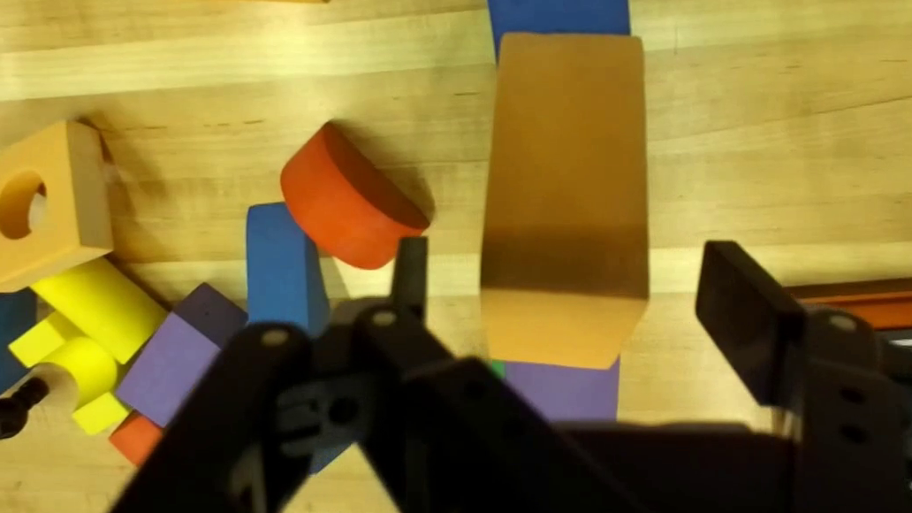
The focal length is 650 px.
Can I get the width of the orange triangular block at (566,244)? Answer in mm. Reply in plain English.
The orange triangular block at (566,244) measures 36 millimeters across.
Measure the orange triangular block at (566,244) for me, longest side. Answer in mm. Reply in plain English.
The actual length of the orange triangular block at (566,244) is close to 91 millimeters.
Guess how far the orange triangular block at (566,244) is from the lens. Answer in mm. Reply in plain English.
From the viewpoint of this photo, the orange triangular block at (566,244) is 146 millimeters away.
